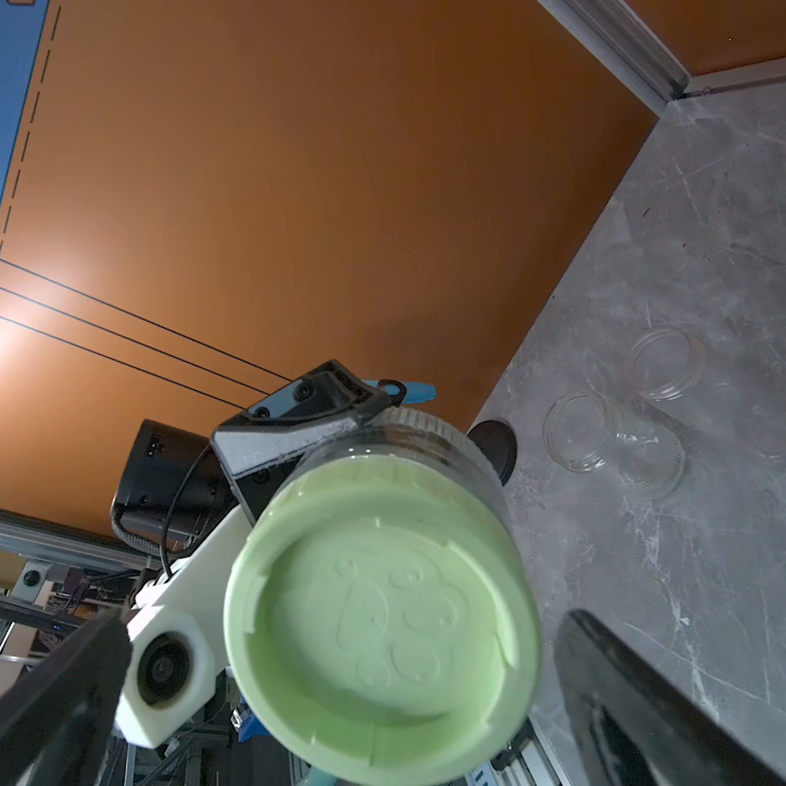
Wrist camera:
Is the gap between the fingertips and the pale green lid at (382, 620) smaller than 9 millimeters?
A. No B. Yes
A
